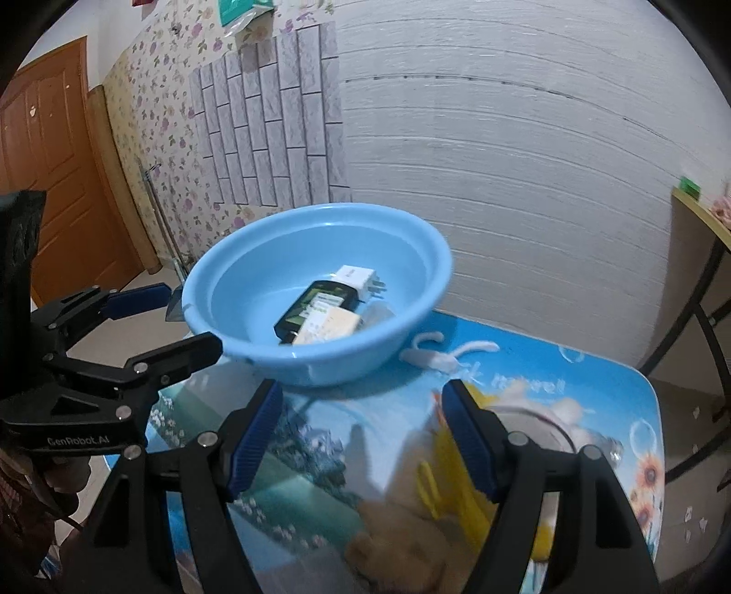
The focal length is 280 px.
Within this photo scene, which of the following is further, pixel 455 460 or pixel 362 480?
pixel 362 480

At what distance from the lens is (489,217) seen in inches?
24.52

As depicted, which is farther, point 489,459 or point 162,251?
point 162,251

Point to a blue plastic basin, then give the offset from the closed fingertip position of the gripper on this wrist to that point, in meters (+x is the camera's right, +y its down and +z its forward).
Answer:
[411,274], offset (0.049, -0.072, 0.160)

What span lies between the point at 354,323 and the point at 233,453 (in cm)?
17.7

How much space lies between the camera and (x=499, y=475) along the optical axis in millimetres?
60

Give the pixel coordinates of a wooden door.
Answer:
(50, 182)

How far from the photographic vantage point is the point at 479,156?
537 mm

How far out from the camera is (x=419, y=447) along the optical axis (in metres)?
0.20

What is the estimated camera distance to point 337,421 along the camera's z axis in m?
0.22

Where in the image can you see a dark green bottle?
[315,304]

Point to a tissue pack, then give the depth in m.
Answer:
(331, 325), 0.240 m

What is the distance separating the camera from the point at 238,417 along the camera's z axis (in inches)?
3.22

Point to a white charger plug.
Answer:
(358, 277)

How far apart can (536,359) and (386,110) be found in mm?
619

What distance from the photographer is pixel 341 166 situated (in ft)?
2.31

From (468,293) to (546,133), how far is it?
0.51 meters

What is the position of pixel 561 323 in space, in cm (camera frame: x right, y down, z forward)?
(60.5, 4.8, 69.7)

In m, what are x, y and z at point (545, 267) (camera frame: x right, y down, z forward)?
(0.485, -0.109, 0.627)

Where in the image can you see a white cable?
(438,357)

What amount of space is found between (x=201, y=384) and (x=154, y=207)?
1136 mm

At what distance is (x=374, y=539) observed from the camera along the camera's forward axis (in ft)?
0.36

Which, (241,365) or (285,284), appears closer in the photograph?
(241,365)
